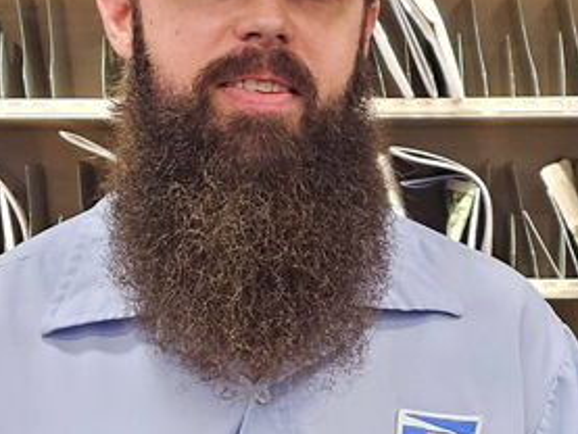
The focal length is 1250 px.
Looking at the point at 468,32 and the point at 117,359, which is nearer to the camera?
the point at 117,359

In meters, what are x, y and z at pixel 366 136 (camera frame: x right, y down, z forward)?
(0.08, -0.09, 1.32)

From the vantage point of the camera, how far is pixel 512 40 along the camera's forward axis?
2.73m

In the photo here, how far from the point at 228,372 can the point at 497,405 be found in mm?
247

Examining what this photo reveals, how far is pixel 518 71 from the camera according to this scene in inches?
107

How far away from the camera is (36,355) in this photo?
1119 millimetres

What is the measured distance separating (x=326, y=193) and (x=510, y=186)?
150 cm

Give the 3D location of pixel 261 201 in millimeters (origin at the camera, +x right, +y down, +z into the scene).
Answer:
(-27, -15, 1217)

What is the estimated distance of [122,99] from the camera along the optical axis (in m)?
1.29

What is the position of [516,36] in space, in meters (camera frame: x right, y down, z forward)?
(0.50, -0.39, 2.73)

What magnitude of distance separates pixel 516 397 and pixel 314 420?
192mm

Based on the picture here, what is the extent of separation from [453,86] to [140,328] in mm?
1488

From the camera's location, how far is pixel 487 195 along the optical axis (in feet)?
8.38

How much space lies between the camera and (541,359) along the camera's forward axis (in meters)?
1.18

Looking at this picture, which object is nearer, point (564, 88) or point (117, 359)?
point (117, 359)

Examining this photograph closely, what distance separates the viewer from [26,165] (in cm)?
270

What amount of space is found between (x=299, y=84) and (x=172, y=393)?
30cm

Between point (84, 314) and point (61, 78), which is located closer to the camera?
point (84, 314)

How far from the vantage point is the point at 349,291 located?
1218 millimetres

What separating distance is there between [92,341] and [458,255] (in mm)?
378

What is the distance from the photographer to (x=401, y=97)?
2568 mm
